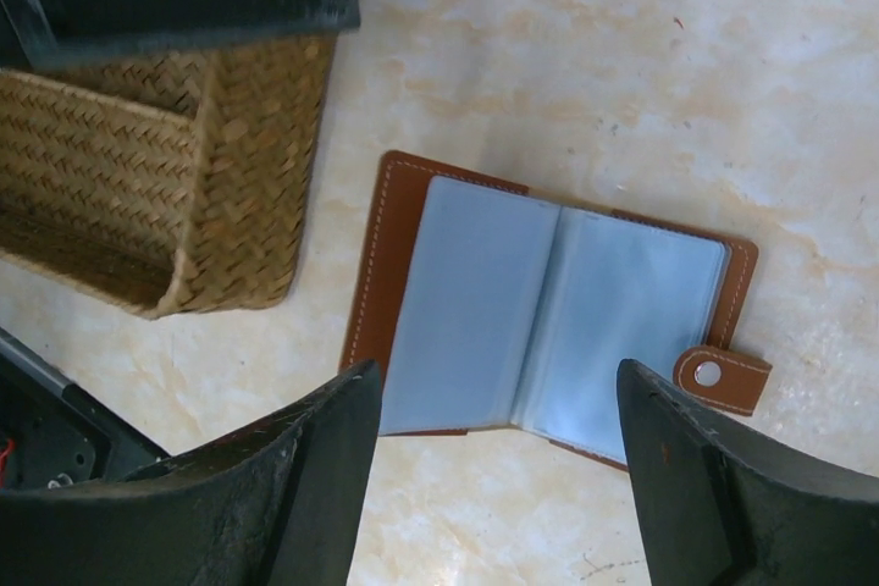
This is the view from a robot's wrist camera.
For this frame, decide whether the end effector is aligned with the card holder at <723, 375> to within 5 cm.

No.

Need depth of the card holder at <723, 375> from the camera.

About 19.1 cm.

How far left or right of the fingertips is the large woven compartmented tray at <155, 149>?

Left 18.0 cm.

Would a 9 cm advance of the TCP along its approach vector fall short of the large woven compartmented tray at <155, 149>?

Yes.

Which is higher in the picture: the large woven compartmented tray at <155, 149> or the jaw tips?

The large woven compartmented tray at <155, 149>.

